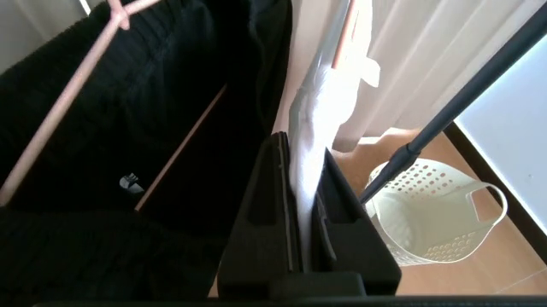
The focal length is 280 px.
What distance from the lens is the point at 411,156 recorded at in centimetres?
41.6

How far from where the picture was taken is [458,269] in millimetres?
1100

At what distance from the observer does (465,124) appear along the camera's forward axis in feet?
4.26

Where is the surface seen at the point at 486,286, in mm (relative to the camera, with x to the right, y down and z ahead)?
(835, 526, 1069)

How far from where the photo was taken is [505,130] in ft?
3.73

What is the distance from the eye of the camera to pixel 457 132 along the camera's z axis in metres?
1.33

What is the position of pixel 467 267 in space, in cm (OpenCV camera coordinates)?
(78.6, 46.5, 110.8)

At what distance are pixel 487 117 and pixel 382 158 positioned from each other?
1.576 feet

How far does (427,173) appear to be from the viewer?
1.04 meters

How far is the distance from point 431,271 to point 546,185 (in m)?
0.55

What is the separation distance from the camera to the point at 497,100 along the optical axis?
1.14 metres

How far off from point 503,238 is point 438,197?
41.7cm

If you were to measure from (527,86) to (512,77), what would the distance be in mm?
64

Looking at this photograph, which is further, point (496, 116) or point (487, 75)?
point (496, 116)

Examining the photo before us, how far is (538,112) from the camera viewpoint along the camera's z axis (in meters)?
1.01

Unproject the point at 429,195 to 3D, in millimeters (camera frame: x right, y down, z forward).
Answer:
(625, 171, 1097)

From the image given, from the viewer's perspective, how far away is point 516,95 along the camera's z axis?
1064mm

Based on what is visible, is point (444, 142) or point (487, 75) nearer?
point (487, 75)

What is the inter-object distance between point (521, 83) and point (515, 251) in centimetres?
69.5

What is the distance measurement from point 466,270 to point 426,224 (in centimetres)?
25.4

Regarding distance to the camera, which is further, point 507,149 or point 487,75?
point 507,149
